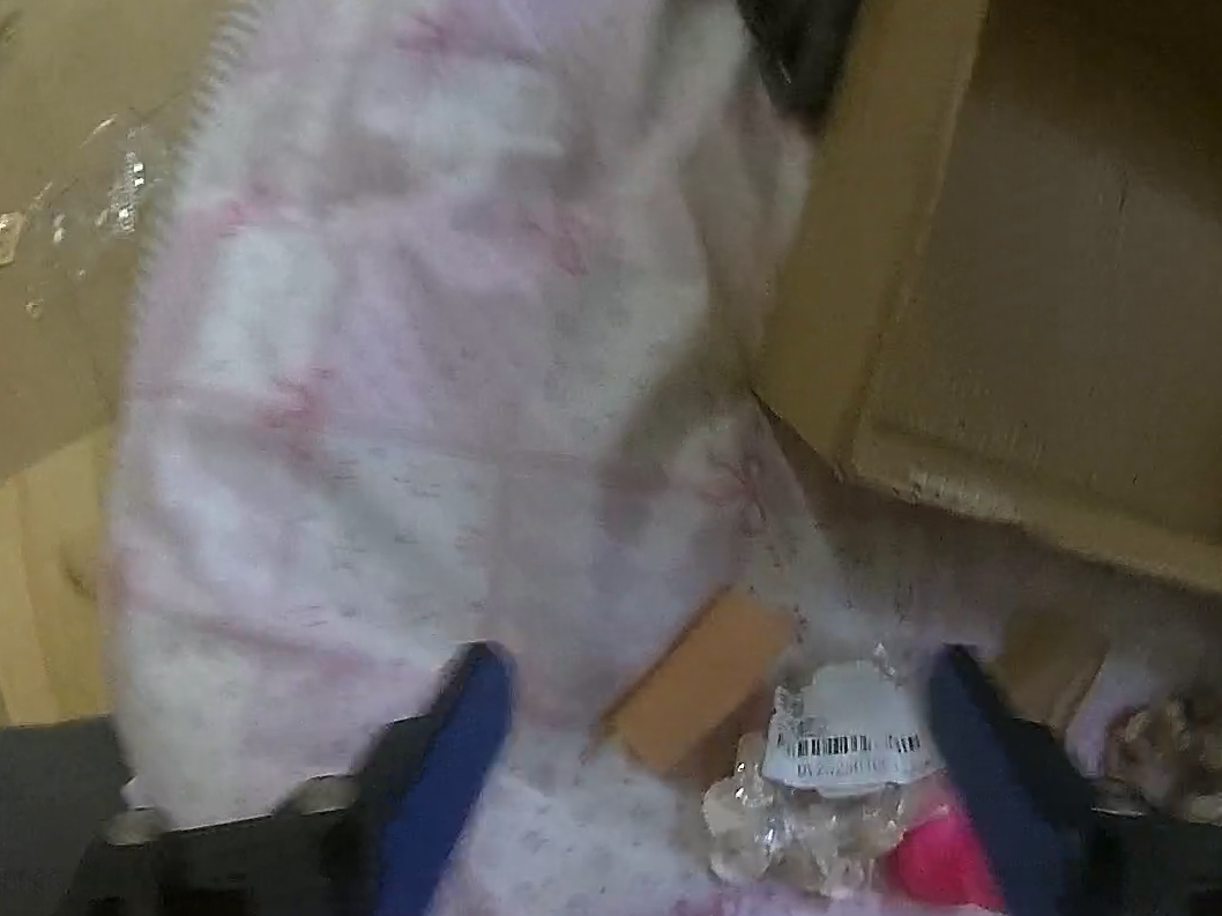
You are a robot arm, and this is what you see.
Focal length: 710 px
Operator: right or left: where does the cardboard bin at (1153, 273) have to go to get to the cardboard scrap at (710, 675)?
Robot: left
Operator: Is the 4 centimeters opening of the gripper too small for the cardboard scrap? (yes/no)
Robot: no
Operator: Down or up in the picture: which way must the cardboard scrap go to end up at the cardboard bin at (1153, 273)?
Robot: up
